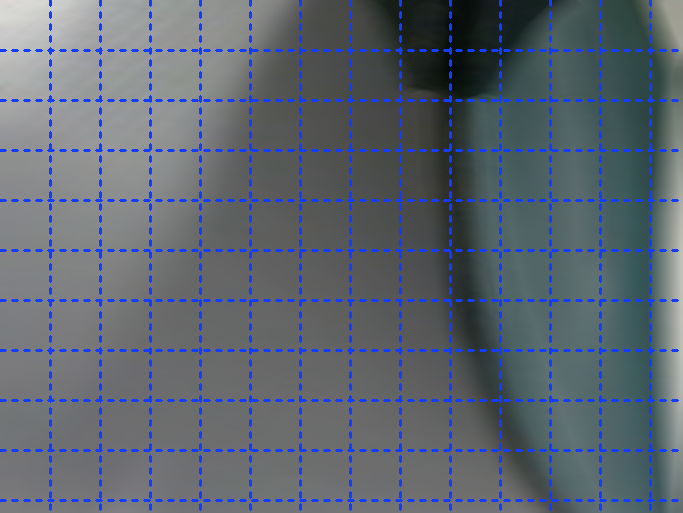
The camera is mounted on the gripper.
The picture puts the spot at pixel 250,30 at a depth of 23.0 cm.
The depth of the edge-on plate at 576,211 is 21.1 cm.
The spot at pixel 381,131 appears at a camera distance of 24.6 cm.
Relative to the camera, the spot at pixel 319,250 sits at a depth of 23.5 cm.
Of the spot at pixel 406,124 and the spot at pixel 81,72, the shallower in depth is the spot at pixel 81,72.
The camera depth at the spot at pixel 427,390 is 24.7 cm.
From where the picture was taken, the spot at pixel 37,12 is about 20.7 cm away.
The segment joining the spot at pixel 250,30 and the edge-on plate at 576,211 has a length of 9.4 cm.
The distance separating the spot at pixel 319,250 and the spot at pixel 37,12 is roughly 8.8 cm.
